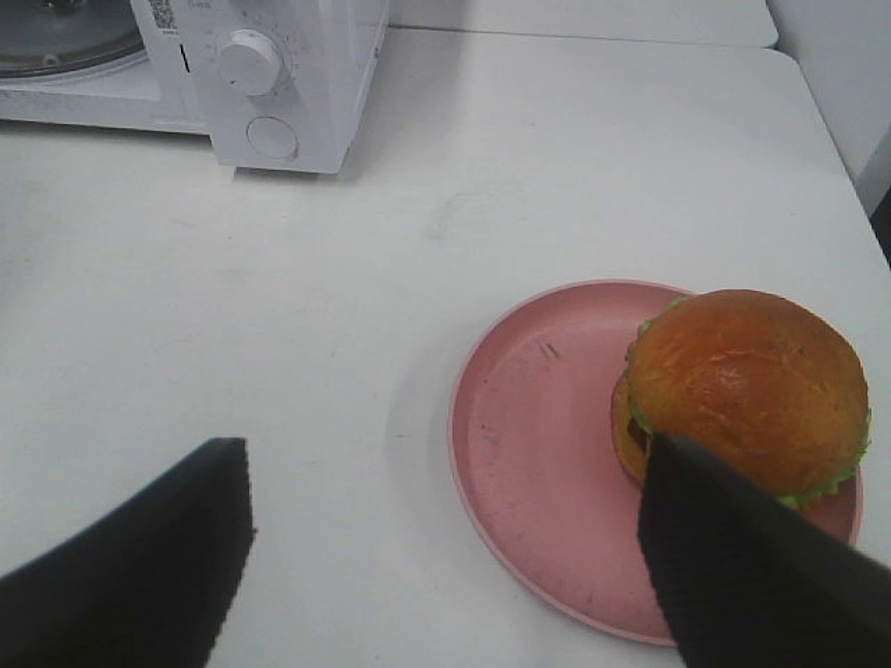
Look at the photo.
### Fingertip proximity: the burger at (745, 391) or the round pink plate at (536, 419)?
The burger

